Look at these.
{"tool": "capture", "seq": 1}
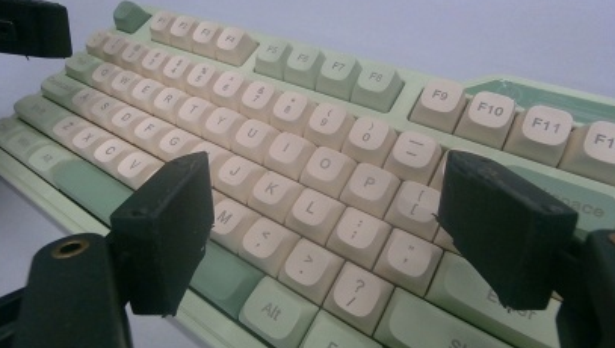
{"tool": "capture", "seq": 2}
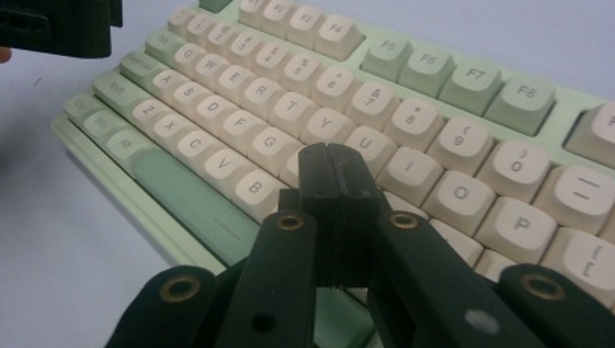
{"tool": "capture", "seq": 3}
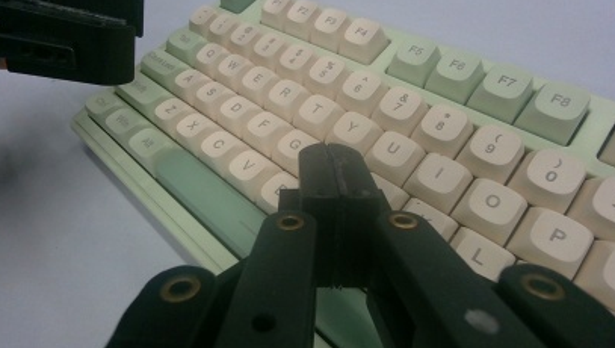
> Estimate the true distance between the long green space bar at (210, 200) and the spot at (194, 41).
roughly 10.3cm
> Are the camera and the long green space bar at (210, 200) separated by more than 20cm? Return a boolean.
false
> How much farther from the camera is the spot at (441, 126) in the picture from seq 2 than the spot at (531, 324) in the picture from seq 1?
3.1cm
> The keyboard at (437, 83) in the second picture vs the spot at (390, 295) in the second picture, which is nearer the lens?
the spot at (390, 295) in the second picture
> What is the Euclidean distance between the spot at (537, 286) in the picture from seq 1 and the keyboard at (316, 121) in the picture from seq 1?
roughly 9.6cm
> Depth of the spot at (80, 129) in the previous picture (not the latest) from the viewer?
roughly 16.8cm
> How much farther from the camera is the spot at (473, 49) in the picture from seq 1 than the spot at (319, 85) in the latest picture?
5.3cm
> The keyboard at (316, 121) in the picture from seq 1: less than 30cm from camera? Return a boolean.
true
